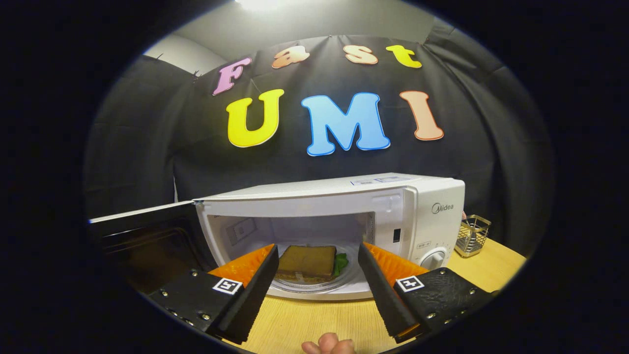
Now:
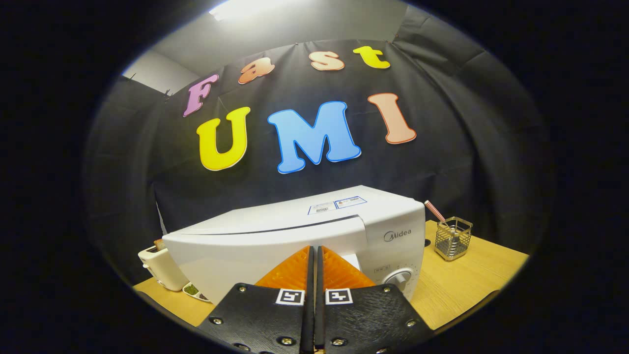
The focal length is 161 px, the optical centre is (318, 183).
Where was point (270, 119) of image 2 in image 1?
[304, 102]
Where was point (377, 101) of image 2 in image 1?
[408, 97]
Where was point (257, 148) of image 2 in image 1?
[287, 130]
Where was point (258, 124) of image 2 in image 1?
[290, 107]
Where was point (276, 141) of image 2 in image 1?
[308, 124]
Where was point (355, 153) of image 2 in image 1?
[384, 144]
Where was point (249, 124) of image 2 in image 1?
[281, 106]
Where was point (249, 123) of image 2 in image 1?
[281, 105]
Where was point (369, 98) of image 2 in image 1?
[401, 94]
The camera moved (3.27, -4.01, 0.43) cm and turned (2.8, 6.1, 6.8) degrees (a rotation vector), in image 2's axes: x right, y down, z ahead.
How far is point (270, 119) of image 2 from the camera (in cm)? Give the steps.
In image 1: (304, 102)
Lens distortion: too large to triangulate
Depth: about 62.1 cm
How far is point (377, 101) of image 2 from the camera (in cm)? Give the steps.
In image 1: (408, 97)
Lens distortion: too large to triangulate
Depth: about 59.6 cm
